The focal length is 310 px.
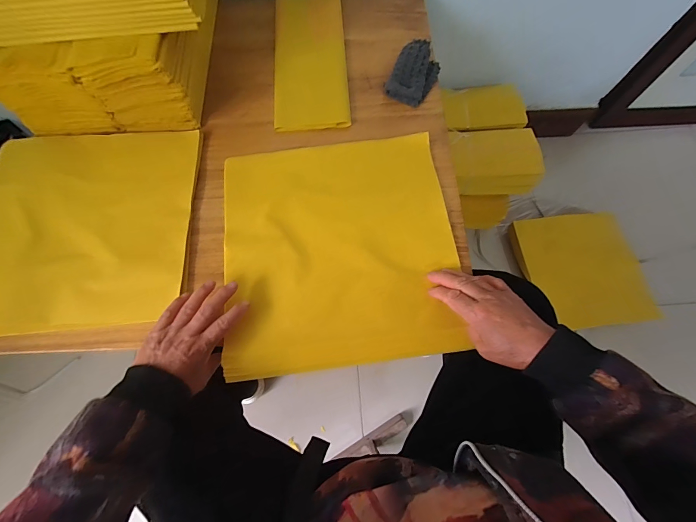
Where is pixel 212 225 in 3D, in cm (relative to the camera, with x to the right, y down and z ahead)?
(-19.9, -5.3, 45.5)

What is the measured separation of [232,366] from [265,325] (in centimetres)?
6.2

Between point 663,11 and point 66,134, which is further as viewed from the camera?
point 663,11

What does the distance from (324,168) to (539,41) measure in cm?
94.4

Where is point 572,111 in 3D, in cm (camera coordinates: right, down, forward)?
(67.4, -45.0, 95.9)

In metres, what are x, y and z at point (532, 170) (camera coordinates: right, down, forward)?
(0.415, -0.204, 0.714)

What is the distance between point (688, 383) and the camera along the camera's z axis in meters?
1.167

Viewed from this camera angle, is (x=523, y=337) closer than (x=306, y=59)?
Yes

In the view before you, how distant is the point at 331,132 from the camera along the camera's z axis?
1.635 ft

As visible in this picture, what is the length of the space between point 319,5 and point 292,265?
0.493 m

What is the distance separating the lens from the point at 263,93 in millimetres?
523

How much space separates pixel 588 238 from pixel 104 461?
3.504 feet

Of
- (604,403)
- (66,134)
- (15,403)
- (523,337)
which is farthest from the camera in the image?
(15,403)

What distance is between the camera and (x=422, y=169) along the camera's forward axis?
471 mm

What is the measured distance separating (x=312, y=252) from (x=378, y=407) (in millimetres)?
523

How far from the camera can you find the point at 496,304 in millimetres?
353

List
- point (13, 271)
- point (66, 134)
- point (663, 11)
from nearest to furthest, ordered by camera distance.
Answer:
point (13, 271) → point (66, 134) → point (663, 11)

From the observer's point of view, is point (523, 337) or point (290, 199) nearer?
point (523, 337)

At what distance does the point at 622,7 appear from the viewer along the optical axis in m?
0.752

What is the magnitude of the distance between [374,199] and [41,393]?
1040 mm

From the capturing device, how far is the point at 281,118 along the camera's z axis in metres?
0.505

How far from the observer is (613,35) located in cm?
79.7

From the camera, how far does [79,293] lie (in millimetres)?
404
